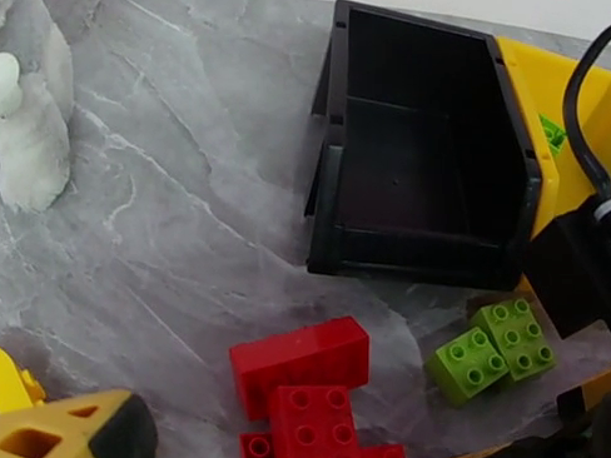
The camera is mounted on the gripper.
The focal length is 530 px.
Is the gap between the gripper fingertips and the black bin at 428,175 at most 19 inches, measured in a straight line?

Yes.

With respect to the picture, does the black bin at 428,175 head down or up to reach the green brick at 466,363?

Down.

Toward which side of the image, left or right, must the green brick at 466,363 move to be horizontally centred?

Left.

